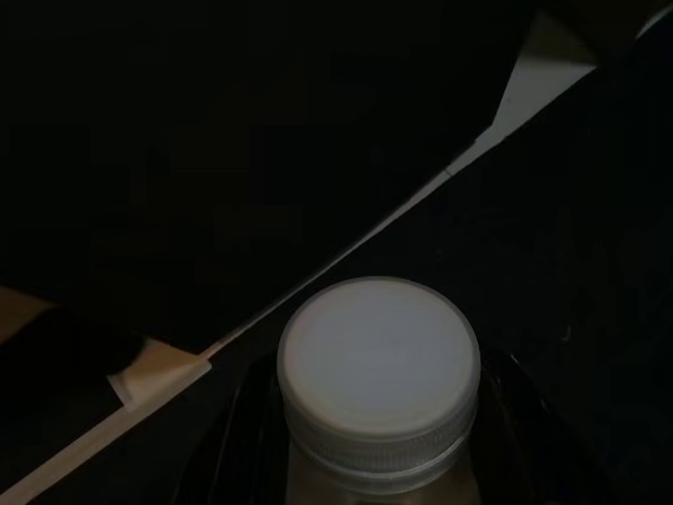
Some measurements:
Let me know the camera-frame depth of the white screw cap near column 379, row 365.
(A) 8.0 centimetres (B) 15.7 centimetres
A
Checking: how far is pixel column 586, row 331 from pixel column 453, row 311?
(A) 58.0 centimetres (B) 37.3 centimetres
A
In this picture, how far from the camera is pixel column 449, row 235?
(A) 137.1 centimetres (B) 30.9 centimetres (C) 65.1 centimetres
C
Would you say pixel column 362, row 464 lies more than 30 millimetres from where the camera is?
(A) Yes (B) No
A
